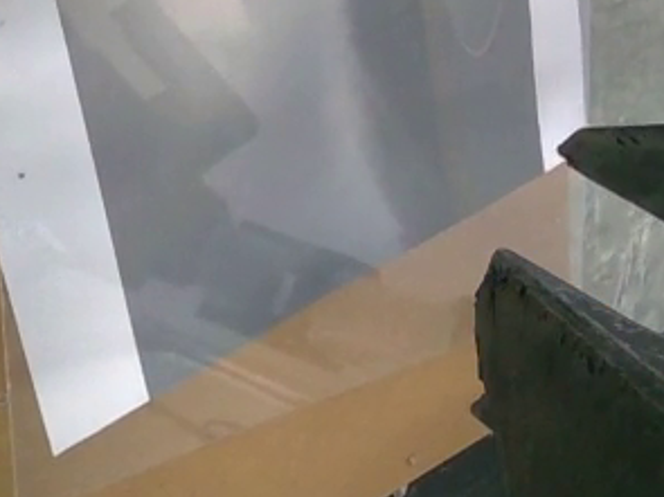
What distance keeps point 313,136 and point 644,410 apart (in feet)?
0.888

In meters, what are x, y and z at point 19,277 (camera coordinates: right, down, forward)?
(-0.093, 0.009, 0.284)

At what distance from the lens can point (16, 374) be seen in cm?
29.0

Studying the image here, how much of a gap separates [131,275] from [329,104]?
10.1cm

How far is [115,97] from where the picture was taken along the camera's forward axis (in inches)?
11.55

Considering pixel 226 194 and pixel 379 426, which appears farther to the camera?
pixel 379 426

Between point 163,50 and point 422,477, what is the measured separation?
0.788 feet

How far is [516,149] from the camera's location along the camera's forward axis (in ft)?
1.460

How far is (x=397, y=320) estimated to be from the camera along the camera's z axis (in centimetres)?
41.2

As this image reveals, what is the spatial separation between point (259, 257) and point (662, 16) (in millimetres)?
291

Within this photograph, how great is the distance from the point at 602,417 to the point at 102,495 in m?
0.252

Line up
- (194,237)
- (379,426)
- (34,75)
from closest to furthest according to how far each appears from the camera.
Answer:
1. (34,75)
2. (194,237)
3. (379,426)

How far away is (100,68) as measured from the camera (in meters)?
0.287

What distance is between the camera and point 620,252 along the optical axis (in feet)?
1.770

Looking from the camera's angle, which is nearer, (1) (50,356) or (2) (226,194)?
(1) (50,356)

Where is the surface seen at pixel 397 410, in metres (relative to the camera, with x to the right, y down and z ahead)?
(0.026, 0.067, 0.424)

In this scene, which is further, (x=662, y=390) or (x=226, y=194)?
(x=226, y=194)

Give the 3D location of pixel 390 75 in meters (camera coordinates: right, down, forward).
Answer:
(0.022, -0.068, 0.377)

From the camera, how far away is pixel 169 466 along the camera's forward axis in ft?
1.123

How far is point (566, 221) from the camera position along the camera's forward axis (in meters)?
0.483

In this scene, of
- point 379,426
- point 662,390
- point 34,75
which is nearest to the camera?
point 662,390

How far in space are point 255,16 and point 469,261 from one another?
16.5 centimetres

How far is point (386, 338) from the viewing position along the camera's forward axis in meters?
0.410
